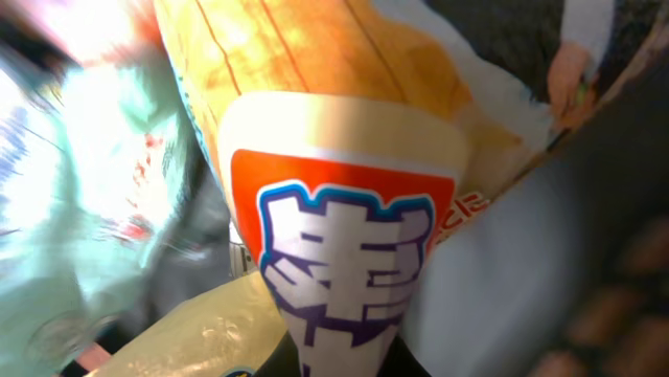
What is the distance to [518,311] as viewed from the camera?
15.7cm

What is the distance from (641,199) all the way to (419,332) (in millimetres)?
114

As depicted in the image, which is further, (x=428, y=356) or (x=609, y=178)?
(x=428, y=356)

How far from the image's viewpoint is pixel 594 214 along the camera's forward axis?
14.8 cm

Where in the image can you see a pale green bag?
(72, 209)

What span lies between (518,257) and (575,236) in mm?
25

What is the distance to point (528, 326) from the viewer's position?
0.514 feet

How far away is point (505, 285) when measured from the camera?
15.8 cm

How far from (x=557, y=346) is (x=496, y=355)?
2.7cm

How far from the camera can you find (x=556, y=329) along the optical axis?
0.153m

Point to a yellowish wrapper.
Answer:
[199, 335]

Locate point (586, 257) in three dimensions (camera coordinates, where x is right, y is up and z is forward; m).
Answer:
(0.111, -0.030, 0.149)

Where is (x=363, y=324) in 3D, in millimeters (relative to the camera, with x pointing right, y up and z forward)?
(5, -24, 61)

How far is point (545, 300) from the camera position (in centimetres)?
15.4

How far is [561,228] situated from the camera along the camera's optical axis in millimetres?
151

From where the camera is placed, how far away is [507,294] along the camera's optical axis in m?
0.158

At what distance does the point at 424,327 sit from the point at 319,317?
125mm
